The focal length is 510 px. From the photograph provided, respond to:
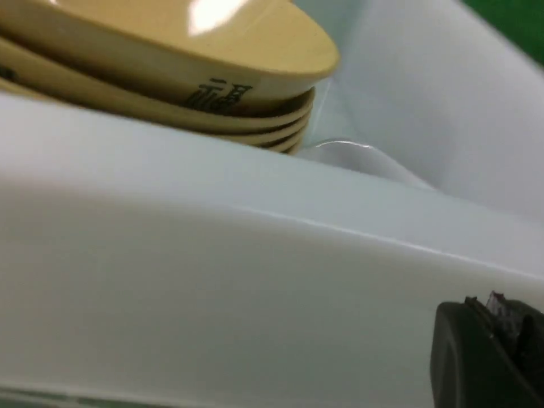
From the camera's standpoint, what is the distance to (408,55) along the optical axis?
449mm

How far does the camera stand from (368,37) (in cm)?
53.0

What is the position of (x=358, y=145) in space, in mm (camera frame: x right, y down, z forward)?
(61, -41, 357)

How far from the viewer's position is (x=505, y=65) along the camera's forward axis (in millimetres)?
342

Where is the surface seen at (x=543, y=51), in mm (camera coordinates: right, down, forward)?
(341, -191, 636)

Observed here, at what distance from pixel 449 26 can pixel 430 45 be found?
0.022 m

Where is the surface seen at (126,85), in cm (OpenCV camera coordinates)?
(-4.8, -3.9, 17.3)

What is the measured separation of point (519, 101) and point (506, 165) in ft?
0.141

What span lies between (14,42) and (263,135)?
0.315ft

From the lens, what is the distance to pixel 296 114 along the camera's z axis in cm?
23.0

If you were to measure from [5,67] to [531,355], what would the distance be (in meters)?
0.163

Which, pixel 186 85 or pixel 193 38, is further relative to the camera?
pixel 193 38

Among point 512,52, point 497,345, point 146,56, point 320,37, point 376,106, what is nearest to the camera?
point 497,345

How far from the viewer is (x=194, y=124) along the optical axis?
0.189 m

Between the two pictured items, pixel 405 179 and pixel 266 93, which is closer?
pixel 266 93

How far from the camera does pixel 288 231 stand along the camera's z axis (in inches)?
4.74

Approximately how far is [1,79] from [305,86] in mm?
111

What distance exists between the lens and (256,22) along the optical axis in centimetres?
29.7

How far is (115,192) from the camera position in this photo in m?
0.113

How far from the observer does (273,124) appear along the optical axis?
217 millimetres

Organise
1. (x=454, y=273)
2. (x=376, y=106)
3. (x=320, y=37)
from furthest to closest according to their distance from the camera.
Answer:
(x=376, y=106) → (x=320, y=37) → (x=454, y=273)

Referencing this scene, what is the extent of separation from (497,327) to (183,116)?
12.6 centimetres
